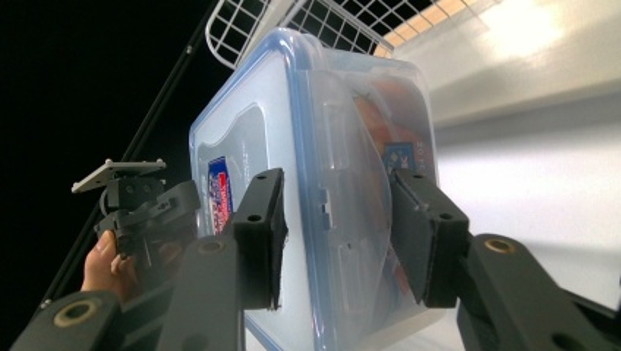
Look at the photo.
Prompt: Please tell me the depth of the container seen at x=322, y=146 as seen from the camera. Use inches. Leave out the unit.
Response: 3.6

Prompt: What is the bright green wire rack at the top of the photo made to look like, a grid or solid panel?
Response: A grid, but it's white, not green.

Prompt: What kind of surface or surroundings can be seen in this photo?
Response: There is a smooth, pale, shiny surface on the right and a very dark area on the left.

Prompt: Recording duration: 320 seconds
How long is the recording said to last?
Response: The recording is said to last 320 seconds.

Prompt: Determine the distance from the container seen at x=322, y=146 to pixel x=381, y=180. Use inches. Leave out the unit.
Response: 1.0

Prompt: What distance separates pixel x=322, y=125 from pixel x=482, y=127 in inches? Leave out the unit.
Response: 9.3

Prompt: Is the distance from the camera to pixel x=75, y=209 smaller than the distance from the camera to pixel x=482, y=127?
Response: no

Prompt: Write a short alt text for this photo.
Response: A black gripper reaches around a clear plastic box with a blue-edged lid, next to a white wire rack.

